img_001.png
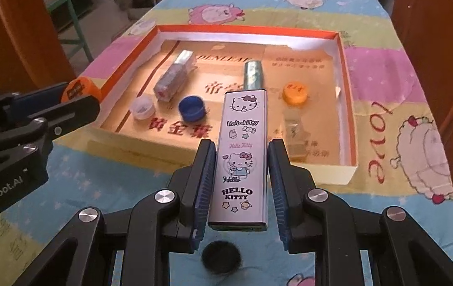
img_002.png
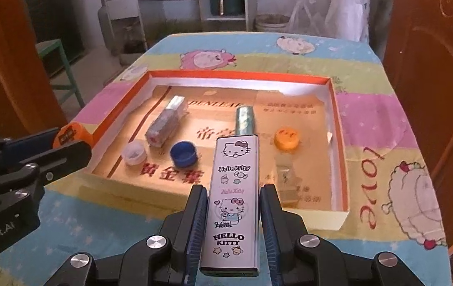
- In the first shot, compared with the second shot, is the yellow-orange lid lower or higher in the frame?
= higher
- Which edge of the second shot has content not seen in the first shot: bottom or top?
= top
